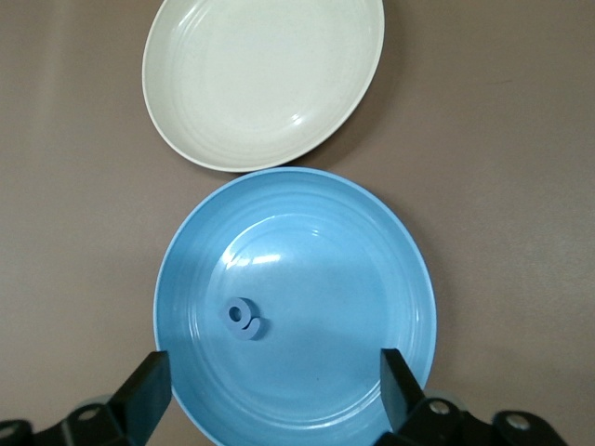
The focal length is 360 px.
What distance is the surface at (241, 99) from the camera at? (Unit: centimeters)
That's 29.0 cm.
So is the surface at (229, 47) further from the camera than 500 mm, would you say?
no
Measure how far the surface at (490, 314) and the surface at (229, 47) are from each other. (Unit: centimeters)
Roughly 28.2 cm.
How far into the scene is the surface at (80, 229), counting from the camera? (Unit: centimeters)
Depth: 33.0 cm.
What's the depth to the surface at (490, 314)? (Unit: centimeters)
22.3 cm from the camera.
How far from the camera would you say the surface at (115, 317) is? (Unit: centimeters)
Roughly 30.6 cm from the viewpoint.
